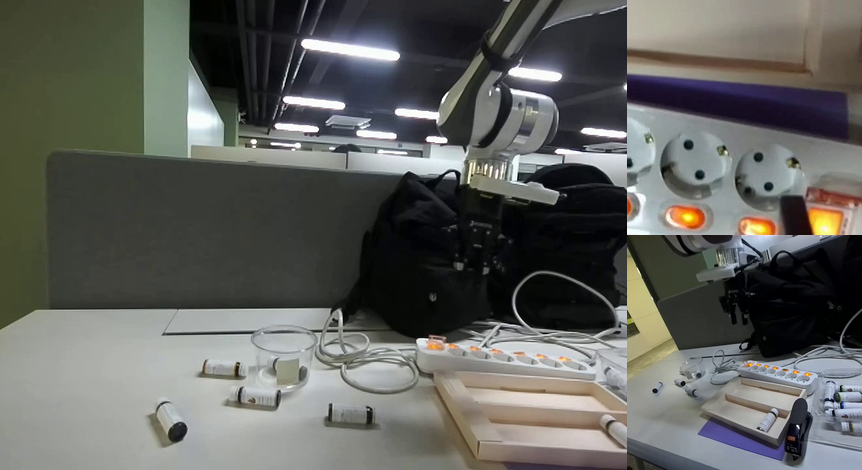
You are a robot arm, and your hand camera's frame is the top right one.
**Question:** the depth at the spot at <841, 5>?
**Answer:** 31 cm

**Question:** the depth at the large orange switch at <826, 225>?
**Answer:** 31 cm

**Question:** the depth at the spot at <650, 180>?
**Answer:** 30 cm

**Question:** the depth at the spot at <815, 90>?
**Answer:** 34 cm

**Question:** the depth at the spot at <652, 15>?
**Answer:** 32 cm

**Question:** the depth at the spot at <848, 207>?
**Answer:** 31 cm

